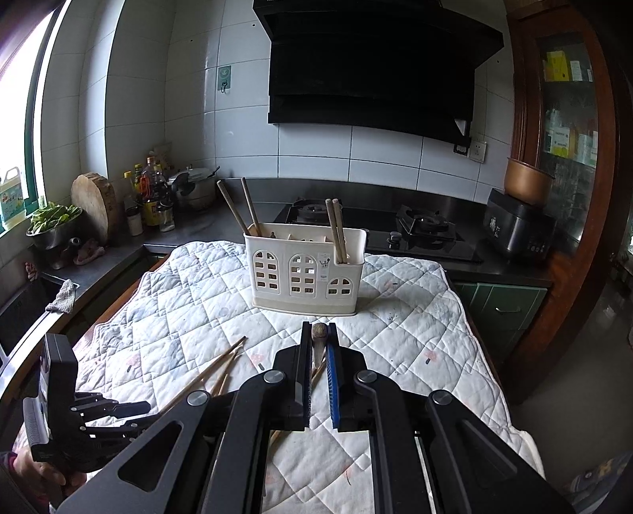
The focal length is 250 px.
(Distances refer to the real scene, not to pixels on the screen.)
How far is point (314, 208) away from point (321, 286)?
0.57m

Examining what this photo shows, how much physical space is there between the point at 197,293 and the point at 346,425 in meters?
0.48

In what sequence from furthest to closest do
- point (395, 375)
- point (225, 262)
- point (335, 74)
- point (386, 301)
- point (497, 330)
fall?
point (335, 74), point (497, 330), point (225, 262), point (386, 301), point (395, 375)

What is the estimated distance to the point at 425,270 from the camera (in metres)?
0.58

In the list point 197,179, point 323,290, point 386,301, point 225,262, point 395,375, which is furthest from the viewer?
point 197,179

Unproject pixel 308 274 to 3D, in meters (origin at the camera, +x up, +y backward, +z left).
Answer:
(-0.027, -0.392, 0.012)

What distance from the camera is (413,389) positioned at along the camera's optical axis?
28.7cm

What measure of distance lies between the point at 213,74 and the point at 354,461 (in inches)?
56.65

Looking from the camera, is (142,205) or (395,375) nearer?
(395,375)

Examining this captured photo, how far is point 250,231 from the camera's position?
40.3 centimetres

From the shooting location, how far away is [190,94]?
92.9 cm

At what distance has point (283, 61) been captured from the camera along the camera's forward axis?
77.3cm

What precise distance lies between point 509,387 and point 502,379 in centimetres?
6.9

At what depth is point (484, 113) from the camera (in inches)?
32.68

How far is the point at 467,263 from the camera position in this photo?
2.269 ft

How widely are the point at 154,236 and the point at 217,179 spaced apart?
1.549 ft

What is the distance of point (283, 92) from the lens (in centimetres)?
85.0

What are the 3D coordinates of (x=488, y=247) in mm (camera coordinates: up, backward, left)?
(50, -824, -706)

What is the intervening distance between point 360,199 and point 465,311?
0.77 m

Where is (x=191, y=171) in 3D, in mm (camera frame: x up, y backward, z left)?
(393, -951, 561)

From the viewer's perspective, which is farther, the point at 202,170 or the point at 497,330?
the point at 202,170

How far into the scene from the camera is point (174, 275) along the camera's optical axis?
510 mm

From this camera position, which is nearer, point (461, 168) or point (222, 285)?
point (222, 285)
